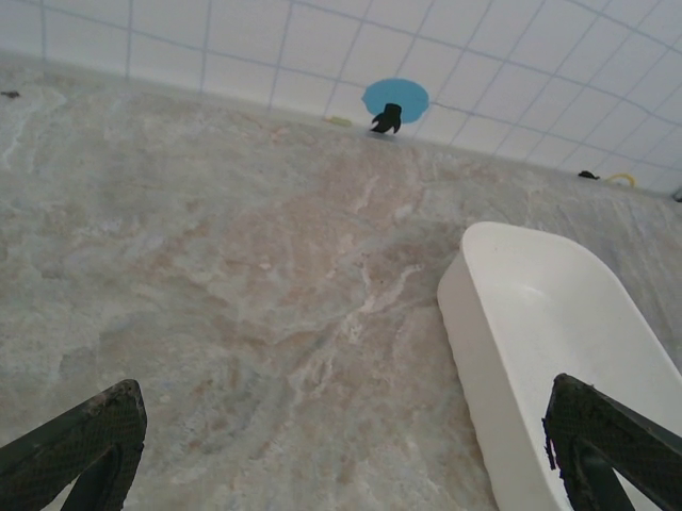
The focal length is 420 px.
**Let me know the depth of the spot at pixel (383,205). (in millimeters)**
About 429 millimeters.

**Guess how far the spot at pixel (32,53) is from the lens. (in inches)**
About 16 inches.

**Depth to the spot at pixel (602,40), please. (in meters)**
About 0.51 meters.

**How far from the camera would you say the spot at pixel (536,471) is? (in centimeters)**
About 22 centimeters.

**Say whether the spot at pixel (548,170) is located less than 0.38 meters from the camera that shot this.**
No.

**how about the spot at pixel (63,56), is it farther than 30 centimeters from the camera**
Yes.

